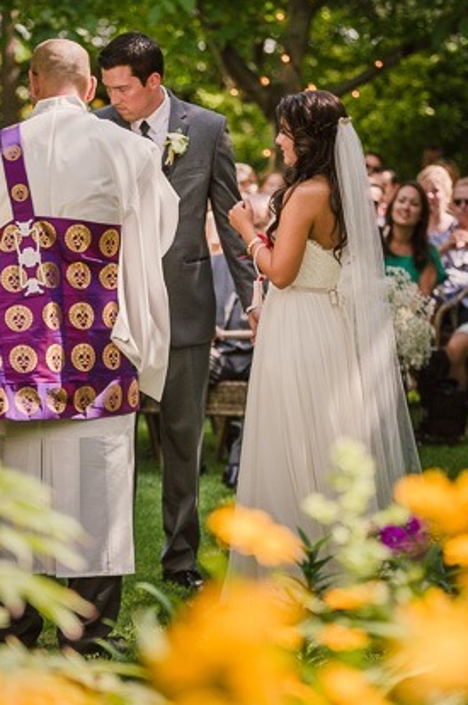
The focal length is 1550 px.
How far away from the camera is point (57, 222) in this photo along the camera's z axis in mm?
4612

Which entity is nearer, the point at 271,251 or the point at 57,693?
the point at 57,693

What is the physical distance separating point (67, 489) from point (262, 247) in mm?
1292

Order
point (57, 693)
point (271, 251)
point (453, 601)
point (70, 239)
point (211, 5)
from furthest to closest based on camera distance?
point (211, 5) > point (271, 251) > point (70, 239) > point (453, 601) > point (57, 693)

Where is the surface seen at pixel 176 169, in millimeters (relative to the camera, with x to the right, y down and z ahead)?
(-230, -729, 6139)

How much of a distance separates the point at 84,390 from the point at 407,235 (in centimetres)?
542

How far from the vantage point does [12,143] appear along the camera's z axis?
4.62 metres

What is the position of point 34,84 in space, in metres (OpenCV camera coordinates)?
(-0.63, -0.84, 4.81)

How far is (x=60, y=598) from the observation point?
1.89 metres

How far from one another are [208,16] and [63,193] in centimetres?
846

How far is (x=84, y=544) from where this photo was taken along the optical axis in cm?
467

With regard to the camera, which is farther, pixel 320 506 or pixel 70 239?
pixel 70 239

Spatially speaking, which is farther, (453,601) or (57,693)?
(453,601)

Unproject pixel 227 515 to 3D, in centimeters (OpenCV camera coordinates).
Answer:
(-1, 22, 209)

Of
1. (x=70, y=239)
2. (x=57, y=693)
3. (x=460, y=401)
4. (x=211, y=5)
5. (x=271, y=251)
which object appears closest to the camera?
(x=57, y=693)

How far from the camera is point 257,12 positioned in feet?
52.2

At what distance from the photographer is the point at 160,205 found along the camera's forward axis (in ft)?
16.4

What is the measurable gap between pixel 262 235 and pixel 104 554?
1434 millimetres

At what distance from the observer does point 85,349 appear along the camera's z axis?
4.70m

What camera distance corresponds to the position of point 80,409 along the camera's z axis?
4.73 m

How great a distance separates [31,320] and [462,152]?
695 inches

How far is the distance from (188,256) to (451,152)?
52.4 ft

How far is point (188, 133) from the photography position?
20.2 ft
